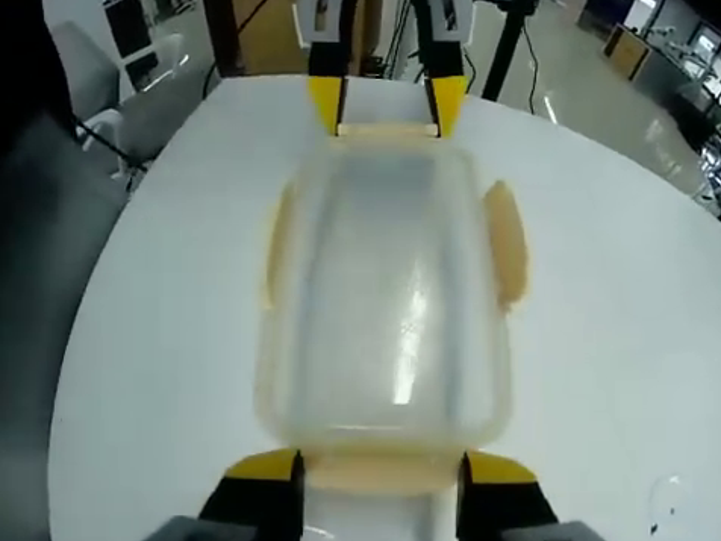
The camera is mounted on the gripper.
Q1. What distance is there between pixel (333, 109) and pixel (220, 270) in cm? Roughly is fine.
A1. 15 centimeters

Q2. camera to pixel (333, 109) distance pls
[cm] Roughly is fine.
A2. 18 centimeters

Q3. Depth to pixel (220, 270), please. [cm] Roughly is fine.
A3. 24 centimeters

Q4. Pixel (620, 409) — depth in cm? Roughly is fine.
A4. 19 centimeters

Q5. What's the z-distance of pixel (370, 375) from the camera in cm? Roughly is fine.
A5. 20 centimeters

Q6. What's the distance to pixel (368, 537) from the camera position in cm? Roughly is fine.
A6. 15 centimeters

